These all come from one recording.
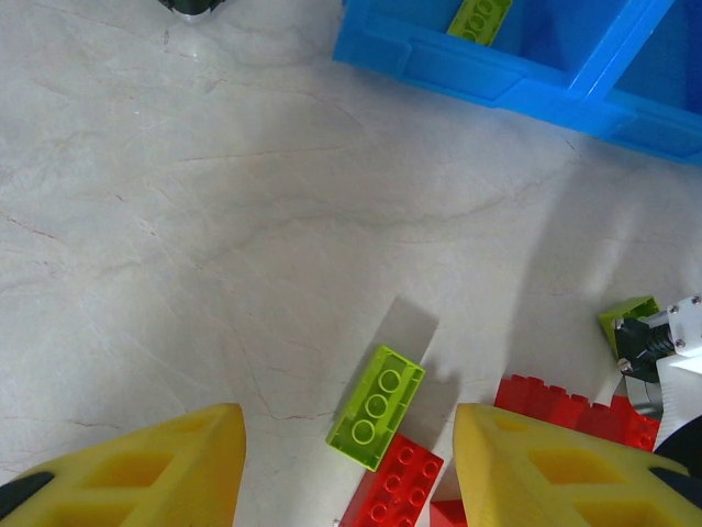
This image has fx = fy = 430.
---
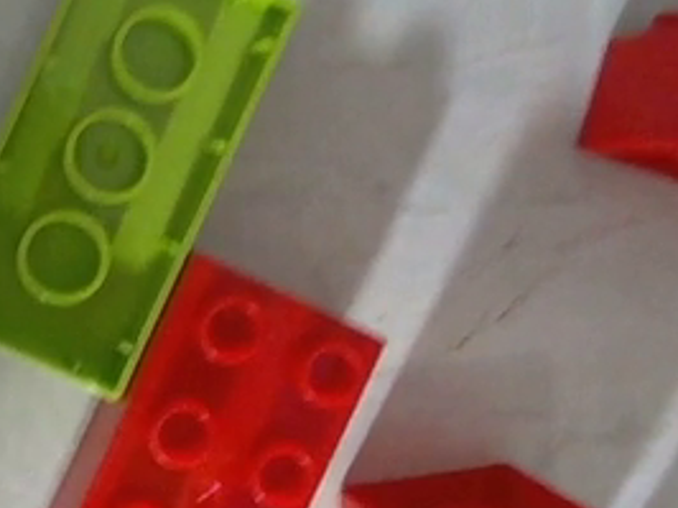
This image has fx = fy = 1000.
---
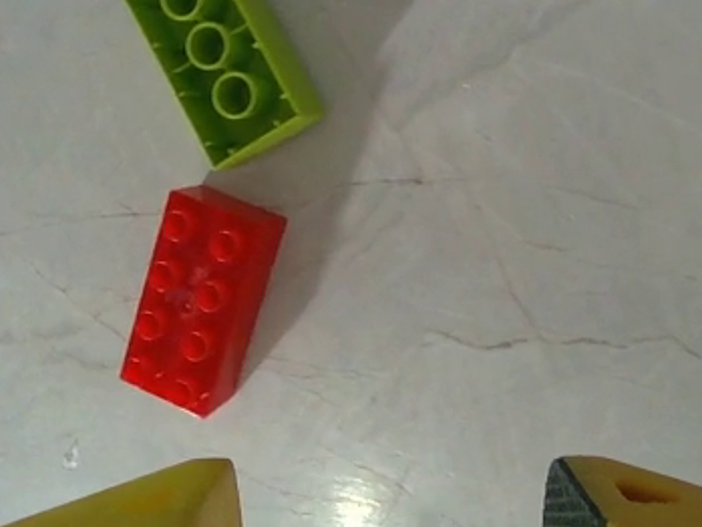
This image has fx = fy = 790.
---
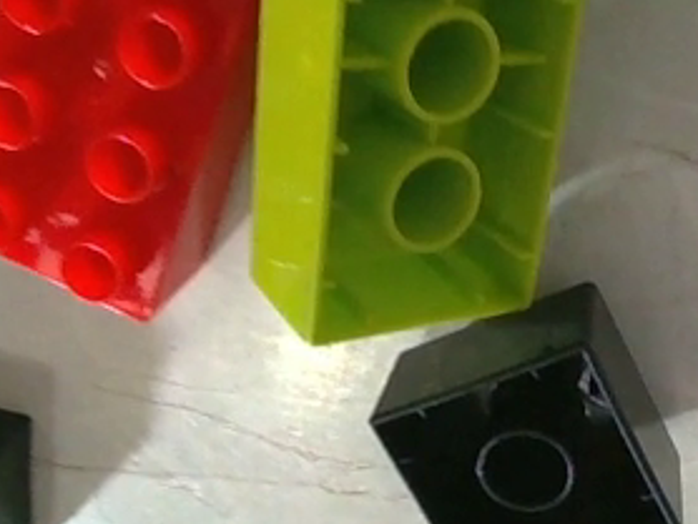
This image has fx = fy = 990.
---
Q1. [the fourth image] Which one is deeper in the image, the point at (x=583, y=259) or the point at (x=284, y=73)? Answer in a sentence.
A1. The point at (x=583, y=259) is farther.

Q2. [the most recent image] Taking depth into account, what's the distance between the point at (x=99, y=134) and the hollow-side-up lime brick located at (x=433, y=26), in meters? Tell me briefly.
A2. Close to 0.045 m.

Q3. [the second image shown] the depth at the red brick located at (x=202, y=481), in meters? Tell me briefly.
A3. Around 0.141 m.

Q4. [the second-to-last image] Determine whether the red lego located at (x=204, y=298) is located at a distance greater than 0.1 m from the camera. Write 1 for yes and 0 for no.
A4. 1

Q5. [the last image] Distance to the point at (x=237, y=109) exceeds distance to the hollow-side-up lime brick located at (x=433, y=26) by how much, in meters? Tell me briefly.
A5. by 0.022 m

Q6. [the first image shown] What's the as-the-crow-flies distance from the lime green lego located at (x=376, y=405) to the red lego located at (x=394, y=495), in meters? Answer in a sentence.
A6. They're about 0.047 m apart.

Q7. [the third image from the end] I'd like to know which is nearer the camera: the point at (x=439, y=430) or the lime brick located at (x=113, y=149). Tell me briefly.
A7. Should be the lime brick located at (x=113, y=149).

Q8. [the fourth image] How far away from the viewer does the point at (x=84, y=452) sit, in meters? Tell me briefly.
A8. Around 0.177 m.

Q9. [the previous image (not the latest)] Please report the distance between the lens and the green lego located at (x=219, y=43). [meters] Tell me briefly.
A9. 0.227 m, roughly.

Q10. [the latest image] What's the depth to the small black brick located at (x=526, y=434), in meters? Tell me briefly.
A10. Around 0.126 m.

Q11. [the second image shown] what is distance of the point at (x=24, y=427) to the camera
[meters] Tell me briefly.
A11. Looks like 0.151 m.

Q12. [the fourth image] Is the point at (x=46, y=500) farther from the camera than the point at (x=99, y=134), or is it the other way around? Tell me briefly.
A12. The point at (x=46, y=500), I'd say.

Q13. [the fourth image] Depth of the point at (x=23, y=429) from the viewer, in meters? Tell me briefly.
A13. Around 0.175 m.

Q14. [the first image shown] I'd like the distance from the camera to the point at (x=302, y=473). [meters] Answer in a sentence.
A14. That's 0.242 m.

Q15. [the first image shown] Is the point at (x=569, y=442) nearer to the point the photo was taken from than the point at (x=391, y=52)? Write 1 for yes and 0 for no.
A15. 1

